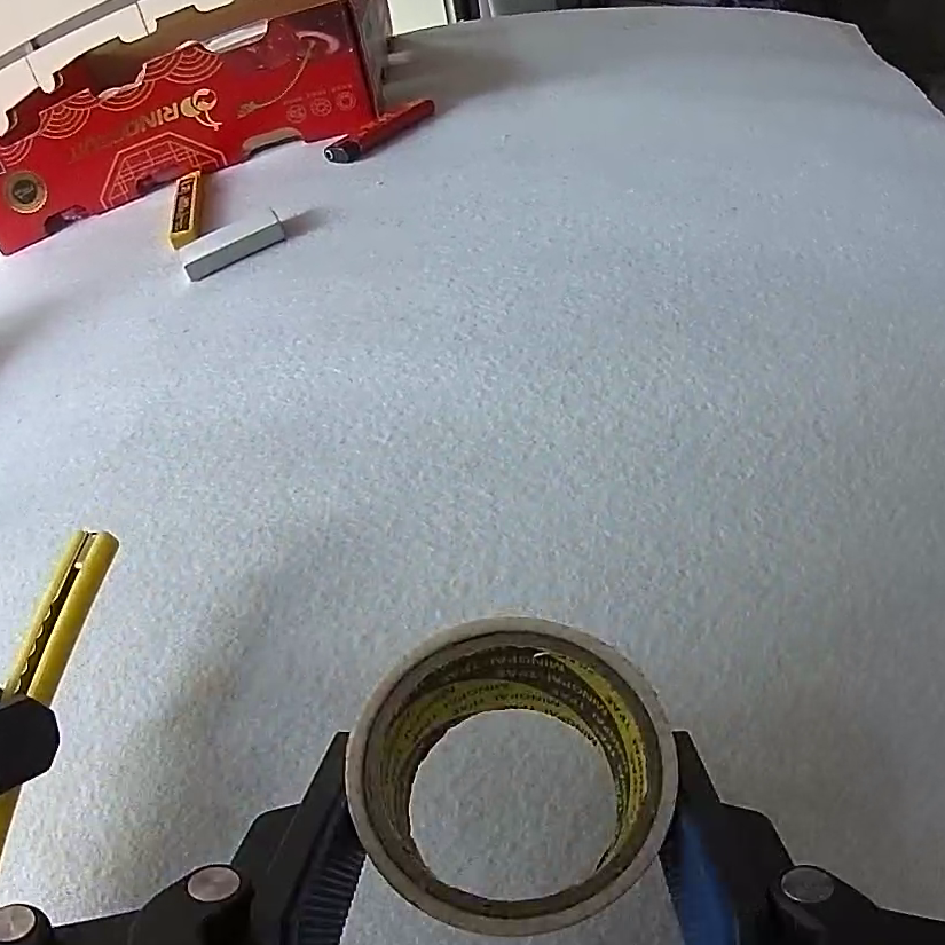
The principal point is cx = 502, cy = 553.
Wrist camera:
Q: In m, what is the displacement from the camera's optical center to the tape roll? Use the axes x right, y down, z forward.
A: -0.007, 0.017, 0.112
